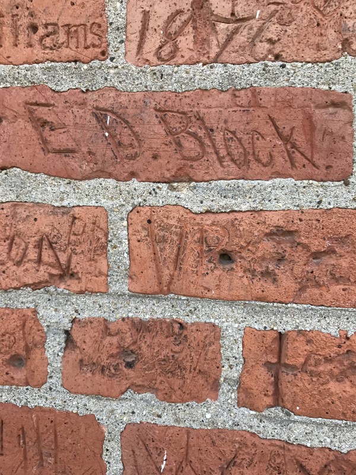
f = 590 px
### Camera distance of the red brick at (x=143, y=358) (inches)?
14.8 inches

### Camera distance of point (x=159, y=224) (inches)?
14.3 inches

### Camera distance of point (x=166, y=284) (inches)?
14.4 inches

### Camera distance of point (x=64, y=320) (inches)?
14.9 inches

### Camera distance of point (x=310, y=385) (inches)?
14.2 inches

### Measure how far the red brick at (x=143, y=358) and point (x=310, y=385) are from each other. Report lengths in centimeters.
10.5 centimeters

